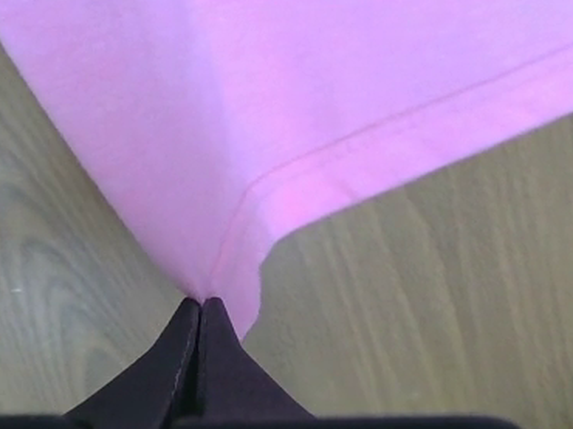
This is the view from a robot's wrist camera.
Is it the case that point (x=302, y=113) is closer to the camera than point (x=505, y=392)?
yes
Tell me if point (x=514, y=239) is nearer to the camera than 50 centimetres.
yes
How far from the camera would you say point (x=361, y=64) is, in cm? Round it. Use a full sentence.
The distance between the lens and point (x=361, y=64) is 20 centimetres.
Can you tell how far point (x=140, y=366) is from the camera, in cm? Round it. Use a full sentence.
Relative to the camera, point (x=140, y=366) sits at a depth of 10 centimetres.
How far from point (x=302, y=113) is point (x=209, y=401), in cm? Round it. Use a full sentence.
The 3D distance between point (x=209, y=401) and point (x=302, y=113) comes to 14 centimetres.
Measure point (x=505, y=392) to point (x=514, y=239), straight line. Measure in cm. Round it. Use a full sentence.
As the crow flies, point (x=505, y=392) to point (x=514, y=239) is 7 centimetres.
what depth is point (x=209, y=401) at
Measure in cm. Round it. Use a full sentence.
Along the camera's viewing axis, point (x=209, y=401) is 8 centimetres out.
